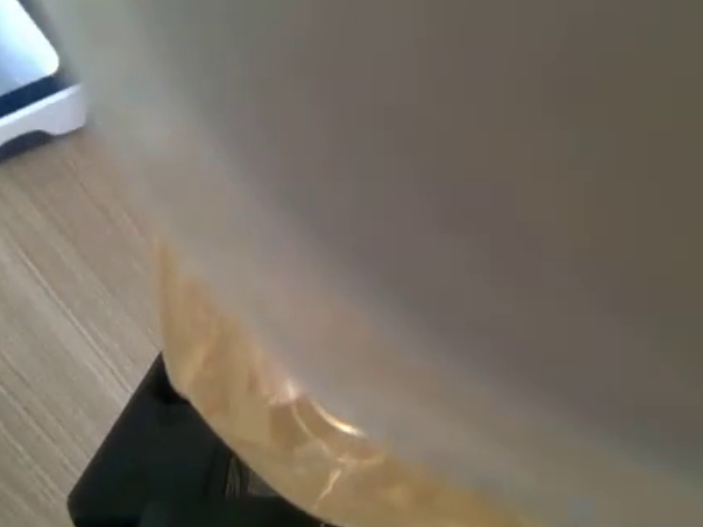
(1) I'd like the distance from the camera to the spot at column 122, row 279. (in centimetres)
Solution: Close to 35.6 cm.
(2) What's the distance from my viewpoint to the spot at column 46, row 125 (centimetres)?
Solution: 31.7 cm from the camera.
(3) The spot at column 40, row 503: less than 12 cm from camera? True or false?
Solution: False.
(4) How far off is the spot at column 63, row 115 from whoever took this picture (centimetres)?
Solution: That's 31.7 cm.
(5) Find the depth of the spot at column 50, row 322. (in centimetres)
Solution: Somewhere near 32.4 cm.
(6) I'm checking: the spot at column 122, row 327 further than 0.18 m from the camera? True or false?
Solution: True.
